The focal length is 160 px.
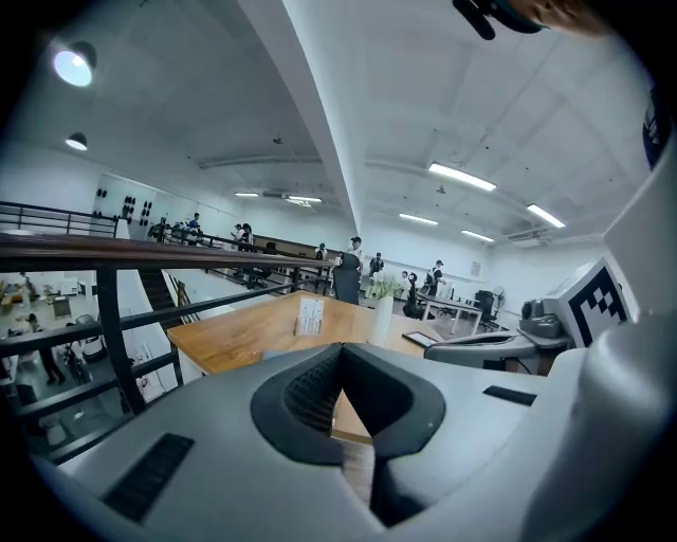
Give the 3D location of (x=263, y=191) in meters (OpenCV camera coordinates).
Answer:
(-2.822, -2.876, 5.328)

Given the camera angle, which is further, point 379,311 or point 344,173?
point 344,173

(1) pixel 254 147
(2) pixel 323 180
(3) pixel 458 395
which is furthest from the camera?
(2) pixel 323 180

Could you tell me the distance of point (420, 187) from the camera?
375.9cm

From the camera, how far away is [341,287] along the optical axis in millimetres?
1466

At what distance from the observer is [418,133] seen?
2.241 m

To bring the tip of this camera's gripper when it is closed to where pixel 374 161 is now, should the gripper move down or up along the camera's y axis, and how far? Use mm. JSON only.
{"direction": "up", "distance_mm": 2513}

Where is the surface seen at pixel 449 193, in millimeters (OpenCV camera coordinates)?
(2918, -1986, 3534)

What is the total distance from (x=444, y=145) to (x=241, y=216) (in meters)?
6.617

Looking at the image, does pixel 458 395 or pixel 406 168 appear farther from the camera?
pixel 406 168

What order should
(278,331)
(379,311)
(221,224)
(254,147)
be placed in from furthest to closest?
(221,224) → (254,147) → (379,311) → (278,331)

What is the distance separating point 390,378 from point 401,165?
162.75 inches

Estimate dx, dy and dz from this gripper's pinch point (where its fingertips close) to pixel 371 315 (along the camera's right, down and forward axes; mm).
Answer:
(206, 264, 903)

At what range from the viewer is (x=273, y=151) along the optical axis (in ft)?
10.968

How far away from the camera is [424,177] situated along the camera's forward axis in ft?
10.659

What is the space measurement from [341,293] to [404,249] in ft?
15.266

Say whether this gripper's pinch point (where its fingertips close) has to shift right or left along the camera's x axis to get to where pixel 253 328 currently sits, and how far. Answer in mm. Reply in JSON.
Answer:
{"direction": "left", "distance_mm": 304}

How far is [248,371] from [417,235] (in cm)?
614.4

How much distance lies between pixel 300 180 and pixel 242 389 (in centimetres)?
555.2

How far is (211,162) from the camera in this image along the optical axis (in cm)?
367.0

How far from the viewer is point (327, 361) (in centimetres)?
8.9

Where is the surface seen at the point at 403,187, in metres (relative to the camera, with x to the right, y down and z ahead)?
(1.796, -2.236, 4.022)

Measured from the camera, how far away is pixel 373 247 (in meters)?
5.518

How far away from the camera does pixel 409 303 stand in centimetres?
295.8

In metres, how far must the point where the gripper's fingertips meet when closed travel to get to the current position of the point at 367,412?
0.049

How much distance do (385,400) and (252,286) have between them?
12.068ft

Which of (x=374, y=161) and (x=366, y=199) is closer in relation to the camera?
(x=374, y=161)
